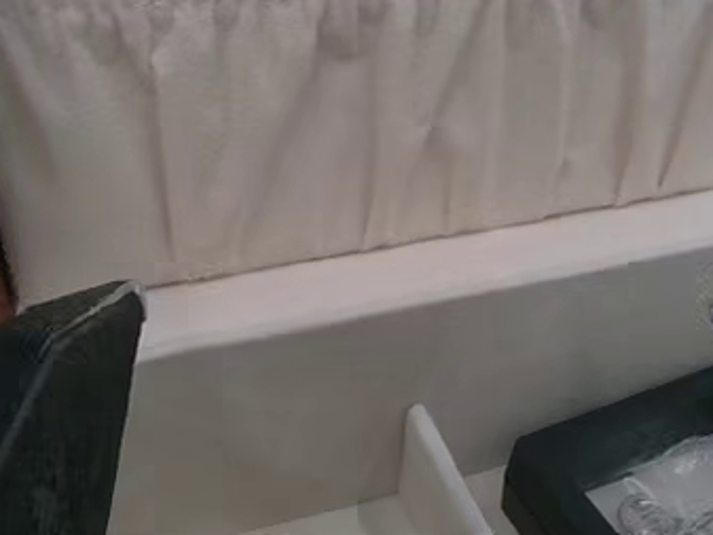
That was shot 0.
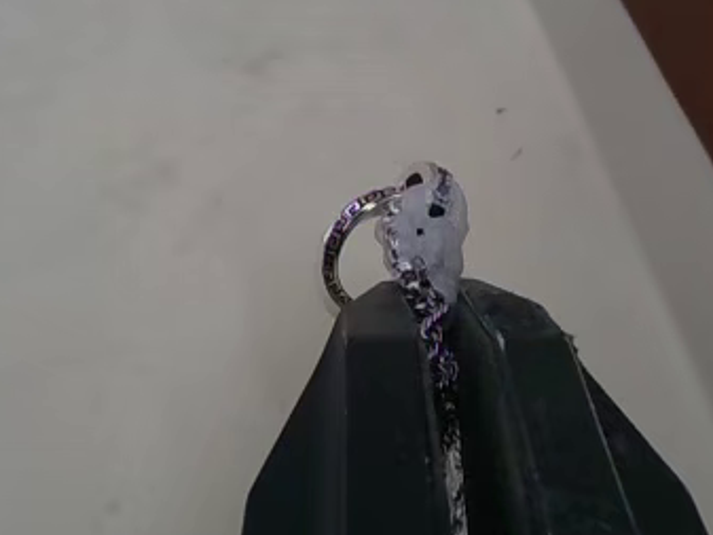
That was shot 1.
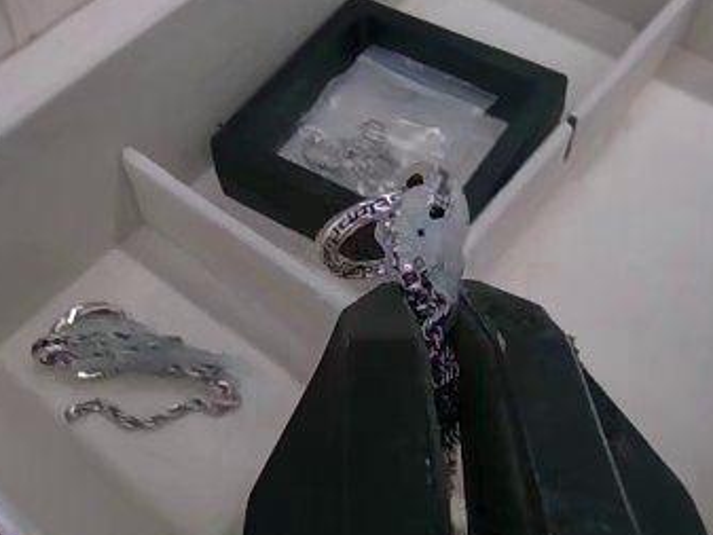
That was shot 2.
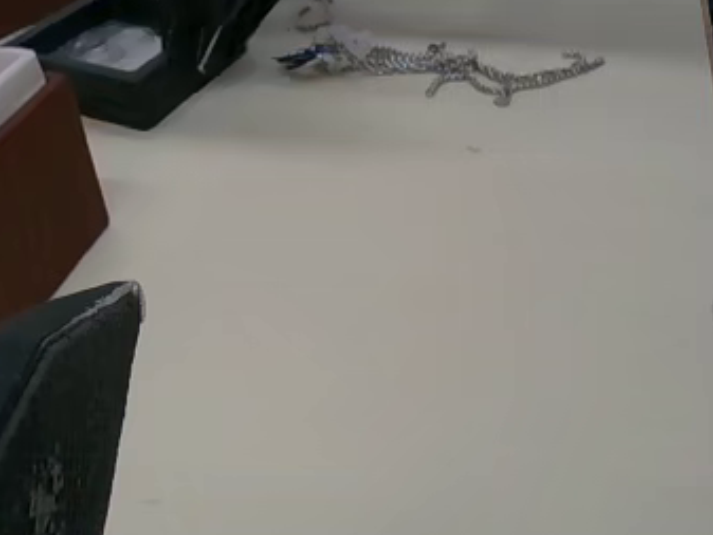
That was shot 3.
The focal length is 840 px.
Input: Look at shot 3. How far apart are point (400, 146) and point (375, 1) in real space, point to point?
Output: Roughly 4.6 inches in a straight line.
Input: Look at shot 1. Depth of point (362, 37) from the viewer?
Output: 6.9 inches, roughly.
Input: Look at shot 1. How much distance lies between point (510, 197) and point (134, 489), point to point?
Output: 3.2 inches
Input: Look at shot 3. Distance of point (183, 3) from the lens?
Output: It's about 11.5 inches away.
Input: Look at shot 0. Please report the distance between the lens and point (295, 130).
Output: Somewhere near 6.0 inches.
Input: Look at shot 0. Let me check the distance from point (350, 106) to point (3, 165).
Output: Approximately 2.4 inches.
